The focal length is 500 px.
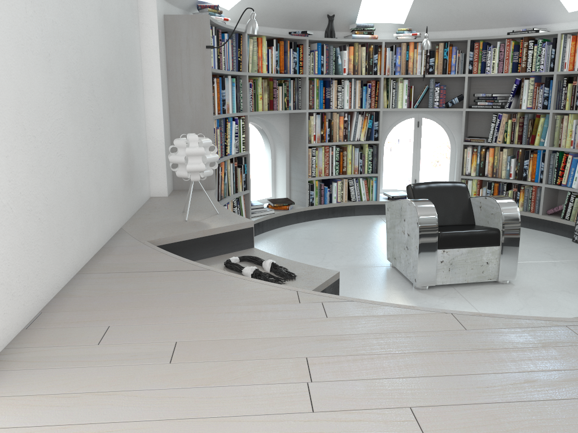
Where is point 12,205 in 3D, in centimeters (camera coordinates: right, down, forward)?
(-90, 1, 162)

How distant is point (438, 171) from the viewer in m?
31.5

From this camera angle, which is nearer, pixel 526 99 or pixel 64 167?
pixel 64 167

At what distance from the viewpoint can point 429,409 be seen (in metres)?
1.24

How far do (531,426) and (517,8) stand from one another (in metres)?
5.20

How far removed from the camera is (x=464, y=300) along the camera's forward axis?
11.8 ft

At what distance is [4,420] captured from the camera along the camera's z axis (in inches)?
47.6

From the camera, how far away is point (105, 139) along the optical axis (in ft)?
8.79

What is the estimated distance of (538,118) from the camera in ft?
17.3

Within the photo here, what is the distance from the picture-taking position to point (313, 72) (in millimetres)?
5561

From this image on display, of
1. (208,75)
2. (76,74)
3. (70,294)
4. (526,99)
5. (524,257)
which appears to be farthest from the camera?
(526,99)

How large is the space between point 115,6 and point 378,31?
380 centimetres

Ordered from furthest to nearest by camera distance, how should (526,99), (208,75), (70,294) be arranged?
1. (526,99)
2. (208,75)
3. (70,294)

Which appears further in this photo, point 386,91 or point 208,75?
point 386,91

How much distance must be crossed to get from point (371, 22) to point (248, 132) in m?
2.14

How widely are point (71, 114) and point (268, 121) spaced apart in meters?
3.60

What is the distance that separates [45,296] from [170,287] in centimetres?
46

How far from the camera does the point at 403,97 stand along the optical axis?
5.87 m

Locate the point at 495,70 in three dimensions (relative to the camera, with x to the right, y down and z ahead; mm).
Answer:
(2261, -1441, 5485)

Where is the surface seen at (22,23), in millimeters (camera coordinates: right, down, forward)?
(-919, -615, 1725)

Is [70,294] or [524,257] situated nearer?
[70,294]

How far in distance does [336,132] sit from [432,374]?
4624mm

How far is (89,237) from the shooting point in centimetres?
238
